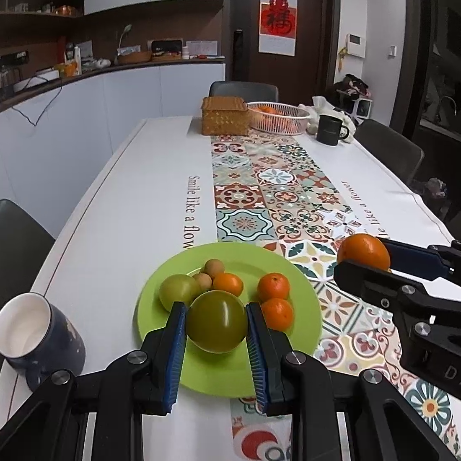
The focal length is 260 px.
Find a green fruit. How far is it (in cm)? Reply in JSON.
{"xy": [215, 317], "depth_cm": 10.3}
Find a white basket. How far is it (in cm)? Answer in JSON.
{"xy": [292, 120], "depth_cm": 79.5}
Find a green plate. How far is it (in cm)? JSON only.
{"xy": [205, 372], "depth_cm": 23.9}
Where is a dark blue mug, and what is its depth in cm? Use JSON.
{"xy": [33, 335], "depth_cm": 20.9}
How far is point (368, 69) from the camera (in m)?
1.551
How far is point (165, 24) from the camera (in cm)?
142.9
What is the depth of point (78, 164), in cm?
130.8
